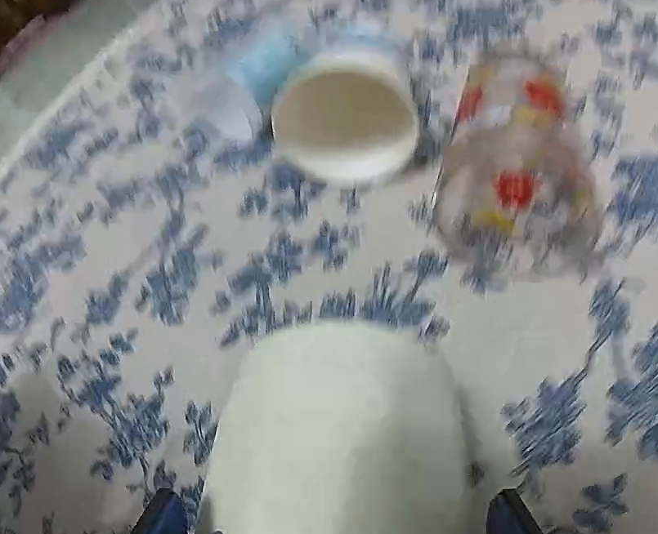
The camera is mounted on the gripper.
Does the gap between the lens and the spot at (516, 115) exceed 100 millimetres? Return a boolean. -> True
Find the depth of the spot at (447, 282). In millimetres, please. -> Approximately 214 millimetres
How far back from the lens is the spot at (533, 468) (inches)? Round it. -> Approximately 6 inches
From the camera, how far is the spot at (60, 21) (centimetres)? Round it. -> Approximately 123 centimetres
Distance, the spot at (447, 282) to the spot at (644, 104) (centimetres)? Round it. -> Approximately 19 centimetres
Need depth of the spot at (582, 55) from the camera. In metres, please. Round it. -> Approximately 0.30 metres
